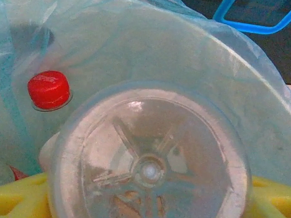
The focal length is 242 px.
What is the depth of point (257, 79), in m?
0.14
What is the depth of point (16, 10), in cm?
13.5
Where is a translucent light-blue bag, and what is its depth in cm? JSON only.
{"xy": [192, 51], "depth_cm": 15.3}
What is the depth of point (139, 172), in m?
0.07
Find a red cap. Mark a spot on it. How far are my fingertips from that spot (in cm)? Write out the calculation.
Where the fingertips would meet: at (146, 183), depth ≈ 9.3 cm
Red cap: at (48, 89), depth ≈ 16.5 cm
Ahead = object depth − fingertip depth = 16.5 − 9.3 = 7.2 cm
Right of the fingertips ≈ -6.5 cm
Down from the fingertips ≈ -3.8 cm
Total distance = √(ahead² + right² + down²) = √(7.2² + (-6.5)² + (-3.8)²) = 10.4 cm
